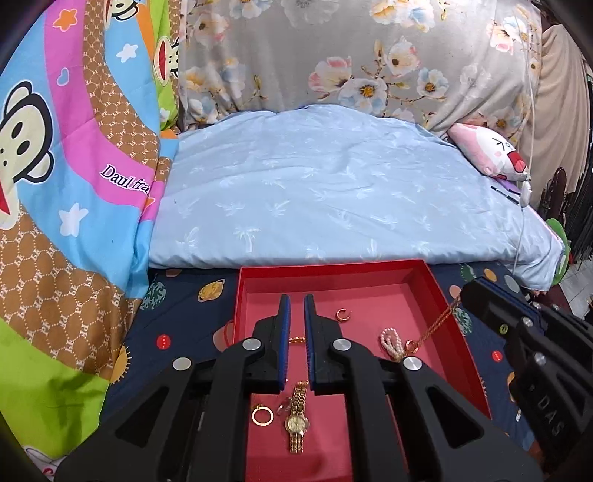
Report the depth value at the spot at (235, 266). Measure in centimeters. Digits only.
29.5
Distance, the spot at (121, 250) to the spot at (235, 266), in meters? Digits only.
0.165
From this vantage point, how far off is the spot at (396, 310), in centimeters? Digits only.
27.0
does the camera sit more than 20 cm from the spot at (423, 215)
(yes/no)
yes
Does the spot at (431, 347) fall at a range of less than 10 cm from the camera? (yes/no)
no
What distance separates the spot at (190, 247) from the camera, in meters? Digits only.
0.293
